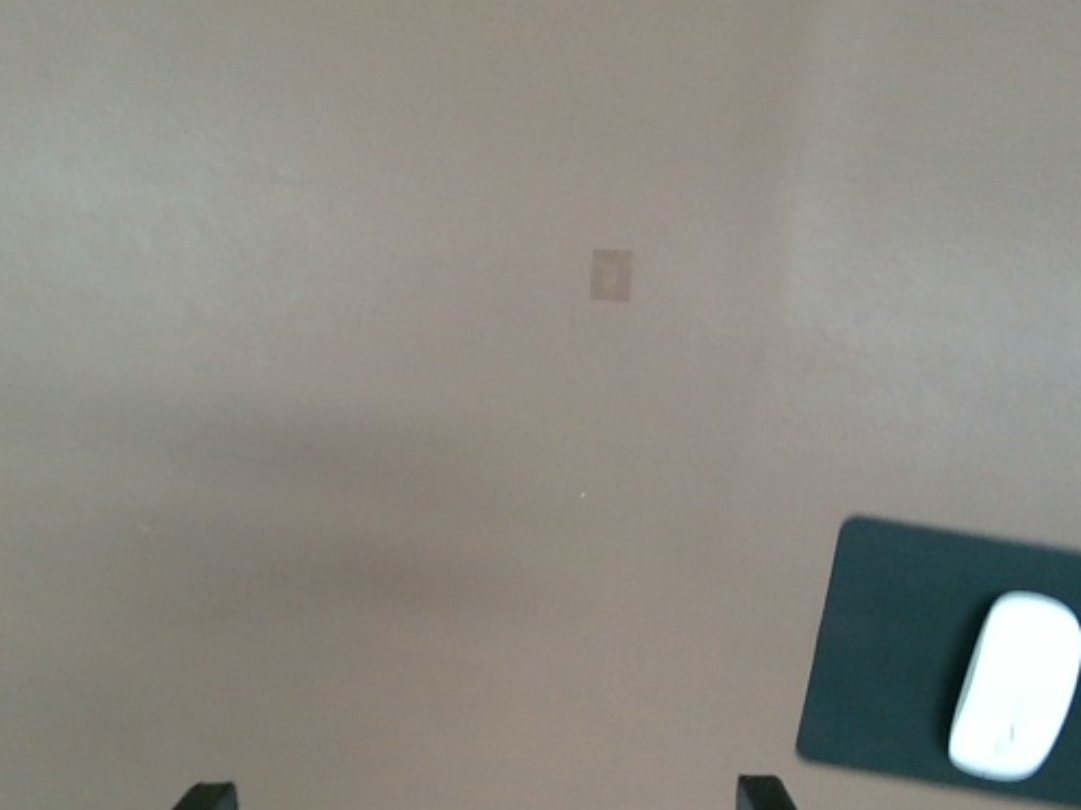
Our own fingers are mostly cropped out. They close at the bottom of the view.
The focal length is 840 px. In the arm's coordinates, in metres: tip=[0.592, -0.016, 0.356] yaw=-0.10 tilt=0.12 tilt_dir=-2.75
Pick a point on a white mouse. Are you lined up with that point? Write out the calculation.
White mouse: at (1027, 656)
Where the gripper would land: (592, 490)
Error right in the picture ≈ 0.260 m
Error up in the picture ≈ -0.098 m
Picture right, in the arm's axes = (cos(yaw), sin(yaw)) = (cos(-0.10), sin(-0.10)) = (0.995, -0.100)
Picture up, in the arm's axes = (-sin(yaw), cos(yaw)) = (0.100, 0.995)
Move = error right × picture right + error up × picture up = 0.260 × (0.995, -0.100) + (-0.098) × (0.100, 0.995) = (0.249, -0.124) m
Target = tip + move = (0.592, -0.016) + (0.249, -0.124) = (0.841, -0.140) m
Distance to move = √(0.249² + (-0.124)²) = 0.278 m
Lined up (within 0.02 m)? 0.278 ≥ 0.02, so no
